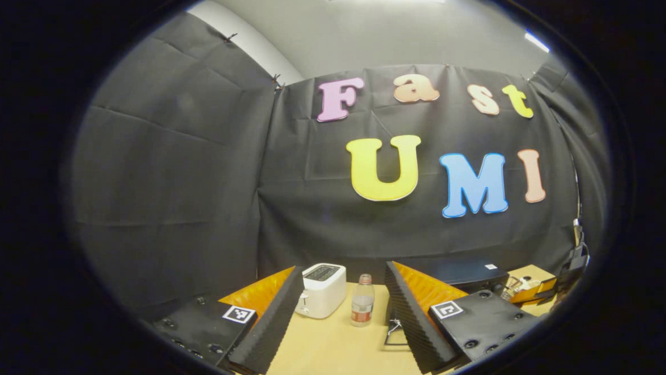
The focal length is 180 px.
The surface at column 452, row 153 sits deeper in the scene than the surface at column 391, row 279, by 22.9 inches.
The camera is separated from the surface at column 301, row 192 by 35.6 inches.
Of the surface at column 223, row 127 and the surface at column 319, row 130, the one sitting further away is the surface at column 319, row 130.
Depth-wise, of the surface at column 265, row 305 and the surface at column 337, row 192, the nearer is the surface at column 265, row 305.
